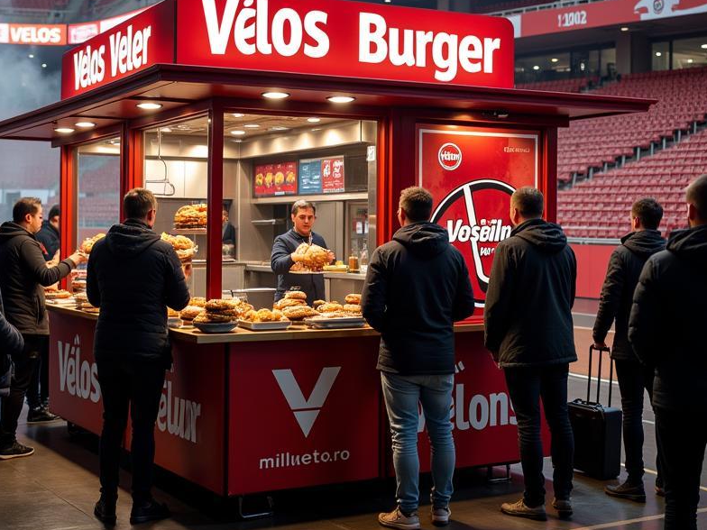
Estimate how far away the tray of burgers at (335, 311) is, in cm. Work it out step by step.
Edge pixels: (304, 321), (361, 310)
True span ≈ 33.5 cm
Span in the image = sqrt((361 - 304)^2 + (321 - 310)^2) = 58 px
Focal length ≈ 980 px
Distance from the camera = focal length * true span / span in the image = 980 * 33.5 / 58 = 566.0 cm
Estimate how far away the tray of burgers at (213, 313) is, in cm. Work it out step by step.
Edge pixels: (192, 322), (237, 322)
True span ≈ 24.3 cm
Span in the image = 237 - 192 = 45 px
Distance from the camera = focal length * true span / span in the image = 980 * 24.3 / 45 = 529.2 cm
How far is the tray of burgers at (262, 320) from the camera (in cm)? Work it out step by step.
Edge pixels: (239, 322), (291, 322)
True span ≈ 29.3 cm
Span in the image = 291 - 239 = 52 px
Distance from the camera = focal length * true span / span in the image = 980 * 29.3 / 52 = 552.2 cm
